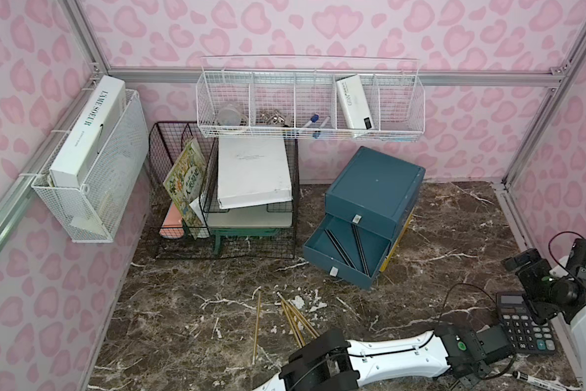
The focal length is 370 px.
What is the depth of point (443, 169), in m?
1.241
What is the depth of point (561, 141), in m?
1.022
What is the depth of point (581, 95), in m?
0.944
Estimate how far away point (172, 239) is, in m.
1.074
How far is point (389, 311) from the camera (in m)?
0.940
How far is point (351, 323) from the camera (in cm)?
92.5
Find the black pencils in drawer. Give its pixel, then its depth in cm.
(343, 255), 95.1 cm
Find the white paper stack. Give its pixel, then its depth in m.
(251, 173), 0.904 m
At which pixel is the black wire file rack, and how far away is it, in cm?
(211, 196), 94.9 cm
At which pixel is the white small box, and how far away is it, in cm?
(351, 88), 92.6 cm
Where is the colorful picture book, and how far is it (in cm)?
(183, 183), 100.0 cm
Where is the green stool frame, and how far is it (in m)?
(217, 233), 0.977 m
